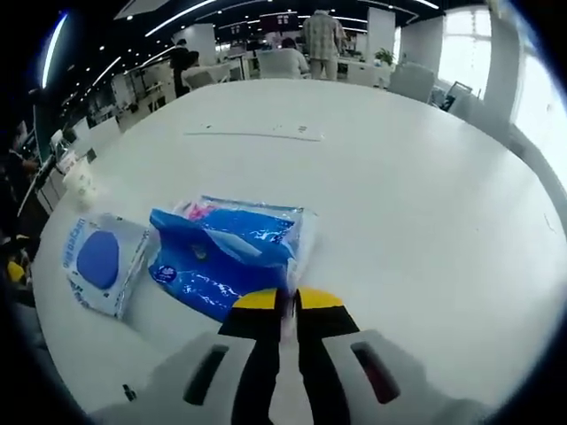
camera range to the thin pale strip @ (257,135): 35.5 centimeters
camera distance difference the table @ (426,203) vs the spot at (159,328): 9.2 centimeters
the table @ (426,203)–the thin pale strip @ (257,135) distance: 32.9 centimeters
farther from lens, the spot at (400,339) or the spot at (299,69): The spot at (299,69)
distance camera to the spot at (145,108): 330.0 centimeters
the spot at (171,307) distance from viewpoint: 14.1 centimeters
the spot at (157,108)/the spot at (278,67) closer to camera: The spot at (278,67)
